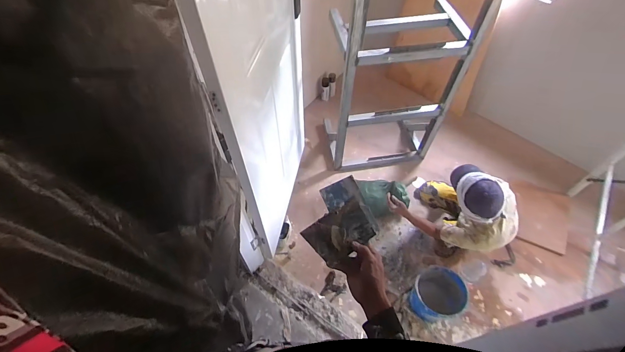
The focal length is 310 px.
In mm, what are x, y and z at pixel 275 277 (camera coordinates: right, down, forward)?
(-187, 509, 1538)

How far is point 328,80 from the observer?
8.383 ft

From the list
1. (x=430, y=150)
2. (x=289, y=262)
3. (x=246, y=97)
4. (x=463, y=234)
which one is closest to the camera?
(x=246, y=97)

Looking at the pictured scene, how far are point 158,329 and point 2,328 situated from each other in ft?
0.971

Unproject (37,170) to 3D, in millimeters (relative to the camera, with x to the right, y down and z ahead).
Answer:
(-273, -5, 305)

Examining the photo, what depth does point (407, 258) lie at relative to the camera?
6.231 ft

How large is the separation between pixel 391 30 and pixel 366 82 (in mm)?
412

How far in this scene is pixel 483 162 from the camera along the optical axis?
2.544m

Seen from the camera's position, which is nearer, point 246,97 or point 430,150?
point 246,97

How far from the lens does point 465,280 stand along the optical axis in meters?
1.918

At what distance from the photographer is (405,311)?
1.773 m

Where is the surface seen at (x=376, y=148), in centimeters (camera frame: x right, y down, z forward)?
(52.8, -22.3, 251.6)

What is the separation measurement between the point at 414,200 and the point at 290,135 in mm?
1054

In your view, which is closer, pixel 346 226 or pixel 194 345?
pixel 194 345

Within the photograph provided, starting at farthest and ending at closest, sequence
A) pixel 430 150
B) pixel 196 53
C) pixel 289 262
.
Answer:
pixel 430 150
pixel 289 262
pixel 196 53

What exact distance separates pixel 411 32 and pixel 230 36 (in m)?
1.744

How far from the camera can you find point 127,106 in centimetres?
31.0

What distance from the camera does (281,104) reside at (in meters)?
1.249

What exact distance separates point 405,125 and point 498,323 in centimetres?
144.0

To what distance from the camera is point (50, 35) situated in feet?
0.812

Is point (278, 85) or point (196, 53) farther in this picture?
point (278, 85)

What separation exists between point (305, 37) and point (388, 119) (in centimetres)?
96.4

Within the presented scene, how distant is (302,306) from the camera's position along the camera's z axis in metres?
1.479
